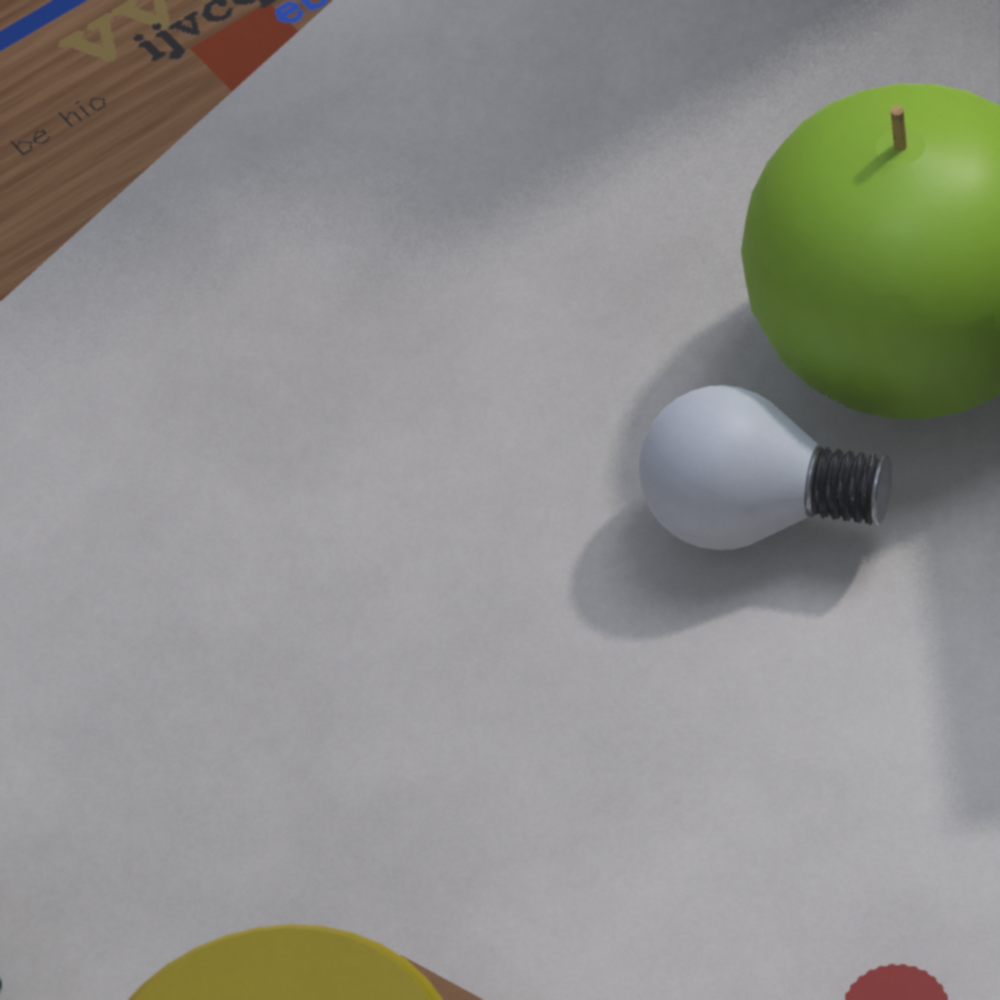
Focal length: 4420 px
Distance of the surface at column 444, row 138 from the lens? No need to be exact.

94 centimeters

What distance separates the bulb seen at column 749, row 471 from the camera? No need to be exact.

84 centimeters

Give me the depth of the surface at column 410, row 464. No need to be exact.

89 centimeters

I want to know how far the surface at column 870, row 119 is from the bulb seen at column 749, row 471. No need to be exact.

7 centimeters

